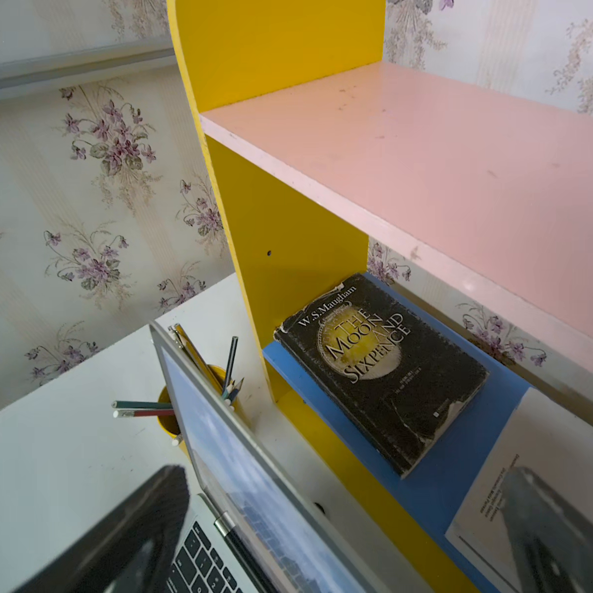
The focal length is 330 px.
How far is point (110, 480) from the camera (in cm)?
45.8
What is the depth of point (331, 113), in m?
0.243
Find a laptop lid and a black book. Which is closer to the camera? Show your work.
Laptop lid: at (303, 554), depth ≈ 15.6 cm
Black book: at (402, 379), depth ≈ 37.6 cm
Comparison: 15.6 < 37.6
Closer: laptop lid
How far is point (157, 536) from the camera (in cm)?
8.4
